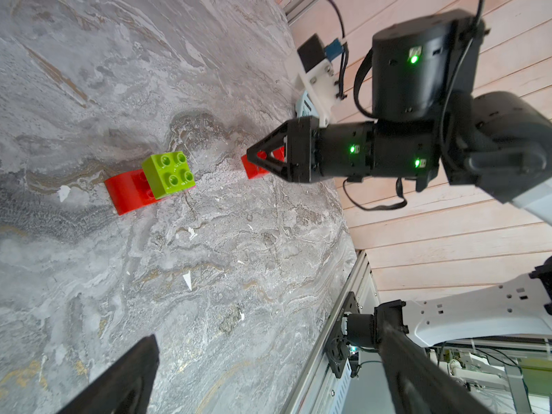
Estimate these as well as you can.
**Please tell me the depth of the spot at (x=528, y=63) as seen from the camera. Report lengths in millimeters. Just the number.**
499

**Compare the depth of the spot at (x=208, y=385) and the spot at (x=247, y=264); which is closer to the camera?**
spot at (x=208, y=385)

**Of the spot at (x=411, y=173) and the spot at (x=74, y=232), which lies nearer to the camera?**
spot at (x=74, y=232)

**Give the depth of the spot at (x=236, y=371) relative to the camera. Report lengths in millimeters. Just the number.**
270

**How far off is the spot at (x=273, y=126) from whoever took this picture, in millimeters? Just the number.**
461

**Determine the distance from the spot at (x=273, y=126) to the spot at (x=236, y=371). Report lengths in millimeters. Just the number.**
384

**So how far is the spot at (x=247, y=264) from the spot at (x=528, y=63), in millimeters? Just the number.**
687

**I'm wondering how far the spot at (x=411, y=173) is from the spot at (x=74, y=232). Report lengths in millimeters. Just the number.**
294

